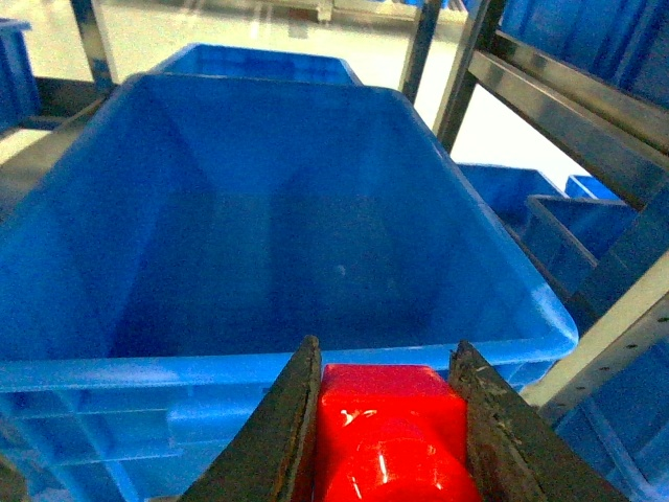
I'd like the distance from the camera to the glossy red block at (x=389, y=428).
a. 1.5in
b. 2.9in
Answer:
b.
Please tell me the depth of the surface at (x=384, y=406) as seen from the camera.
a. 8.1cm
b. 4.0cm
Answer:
a.
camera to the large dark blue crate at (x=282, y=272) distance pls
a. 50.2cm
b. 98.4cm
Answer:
a.
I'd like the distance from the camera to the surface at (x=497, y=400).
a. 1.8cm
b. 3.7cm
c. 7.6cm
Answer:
c.
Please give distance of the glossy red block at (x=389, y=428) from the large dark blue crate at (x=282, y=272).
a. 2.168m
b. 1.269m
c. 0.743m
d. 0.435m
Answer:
d.
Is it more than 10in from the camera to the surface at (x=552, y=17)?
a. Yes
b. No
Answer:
a.
